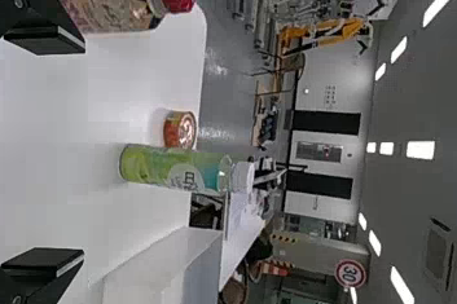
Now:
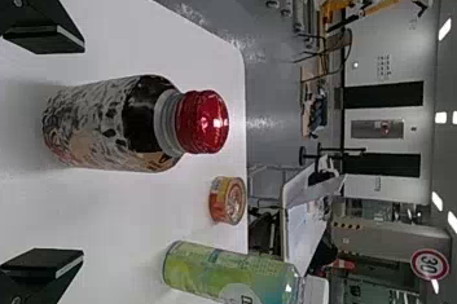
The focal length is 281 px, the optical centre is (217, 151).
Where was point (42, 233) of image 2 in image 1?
[33, 70]
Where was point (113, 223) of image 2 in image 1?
[86, 96]
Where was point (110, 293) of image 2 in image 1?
[76, 153]
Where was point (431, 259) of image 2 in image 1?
[352, 269]
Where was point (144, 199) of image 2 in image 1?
[113, 93]
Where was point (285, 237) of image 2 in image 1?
[225, 219]
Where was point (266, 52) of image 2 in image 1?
[227, 62]
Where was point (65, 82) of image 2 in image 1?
out of view
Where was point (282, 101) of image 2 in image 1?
[237, 111]
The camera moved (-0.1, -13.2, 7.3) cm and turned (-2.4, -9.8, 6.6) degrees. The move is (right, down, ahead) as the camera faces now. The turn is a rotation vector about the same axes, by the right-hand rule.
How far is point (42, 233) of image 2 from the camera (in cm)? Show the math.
Same point in image 1: (33, 70)
Lens distortion: small
Corrected for the turn = (33, 70) rotated by (2.4, 9.8, -6.6) degrees = (86, 83)
Parallax in y = 83 - 233 = -150 px
Pixels from centre = 83 - 151 = -68 px
Depth = (focal length * move down - pixels from centre * move ahead) / parallax = (281 * (-13.2) - (-68) * 7.3) / (-150) = (-3709.2 - (-496.4)) / (-150) = -3212.8 / (-150) = 21.4 cm
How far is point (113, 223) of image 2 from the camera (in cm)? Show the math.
Same point in image 1: (86, 96)
Lens distortion: small
Corrected for the turn = (86, 96) rotated by (2.4, 9.8, -6.6) degrees = (134, 99)
Parallax in y = 99 - 223 = -124 px
Pixels from centre = 99 - 151 = -52 px
Depth = (focal length * move down - pixels from centre * move ahead) / parallax = (281 * (-13.2) - (-52) * 7.3) / (-124) = (-3709.2 - (-379.6)) / (-124) = -3329.6 / (-124) = 26.9 cm
